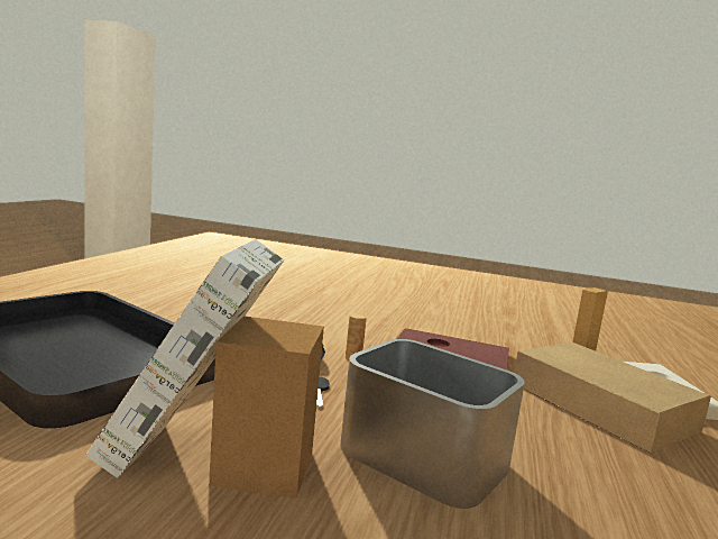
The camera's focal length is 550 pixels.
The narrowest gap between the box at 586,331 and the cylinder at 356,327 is 0.236 metres.
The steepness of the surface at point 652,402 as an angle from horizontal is 1 degree.
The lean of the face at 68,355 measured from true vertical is 90 degrees.
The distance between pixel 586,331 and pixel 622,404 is 0.153 metres.
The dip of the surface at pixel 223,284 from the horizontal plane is 90 degrees.
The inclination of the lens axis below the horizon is 12 degrees.
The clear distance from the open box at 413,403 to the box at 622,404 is 0.123 metres.
